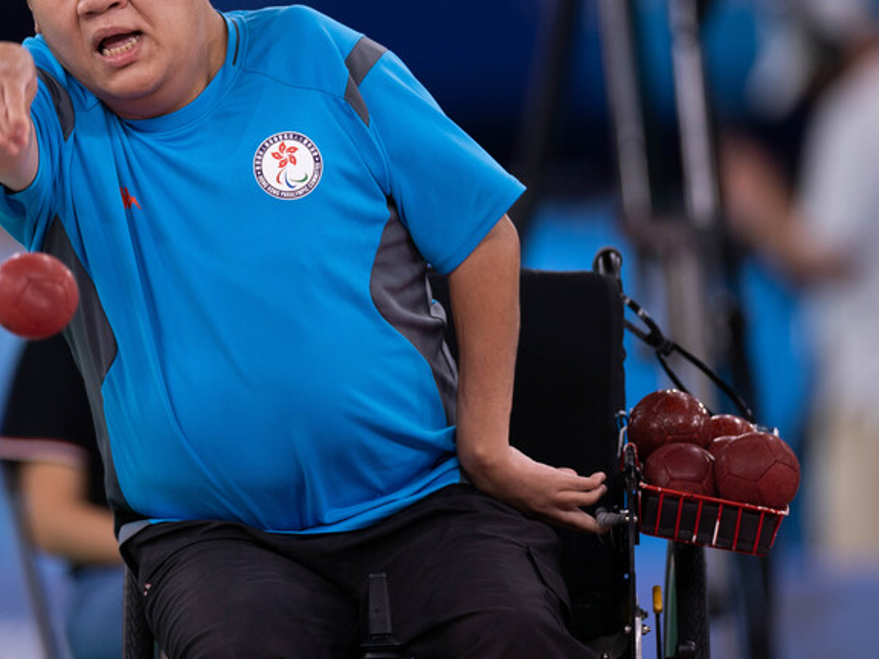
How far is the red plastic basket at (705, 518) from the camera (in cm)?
989.6
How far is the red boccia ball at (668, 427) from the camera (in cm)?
1001.9
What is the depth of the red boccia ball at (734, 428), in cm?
1000.3
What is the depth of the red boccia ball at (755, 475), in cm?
989.0
